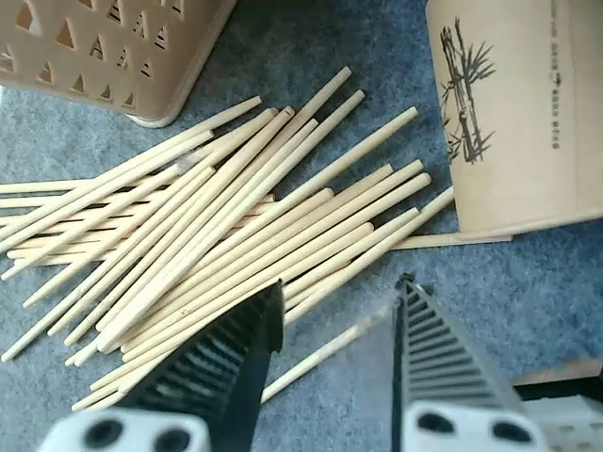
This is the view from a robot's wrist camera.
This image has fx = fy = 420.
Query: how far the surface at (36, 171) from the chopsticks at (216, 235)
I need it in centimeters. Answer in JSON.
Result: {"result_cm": 13.5}
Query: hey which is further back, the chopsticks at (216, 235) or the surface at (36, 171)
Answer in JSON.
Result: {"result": "surface at (36, 171)"}
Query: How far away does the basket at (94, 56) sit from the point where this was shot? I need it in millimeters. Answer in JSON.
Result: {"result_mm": 161}
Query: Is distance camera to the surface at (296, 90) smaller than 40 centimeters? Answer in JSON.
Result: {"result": true}
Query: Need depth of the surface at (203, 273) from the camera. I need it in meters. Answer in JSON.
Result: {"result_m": 0.230}
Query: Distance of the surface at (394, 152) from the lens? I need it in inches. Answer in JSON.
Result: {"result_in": 7.9}
